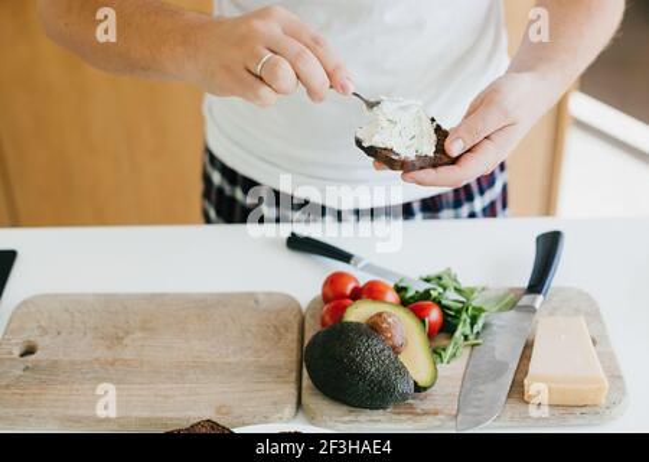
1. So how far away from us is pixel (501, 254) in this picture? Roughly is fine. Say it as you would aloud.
six feet
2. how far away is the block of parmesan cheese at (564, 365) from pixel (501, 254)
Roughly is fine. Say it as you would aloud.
one foot
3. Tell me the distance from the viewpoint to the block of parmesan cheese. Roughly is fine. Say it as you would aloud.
five feet
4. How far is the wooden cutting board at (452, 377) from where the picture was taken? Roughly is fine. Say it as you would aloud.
five feet
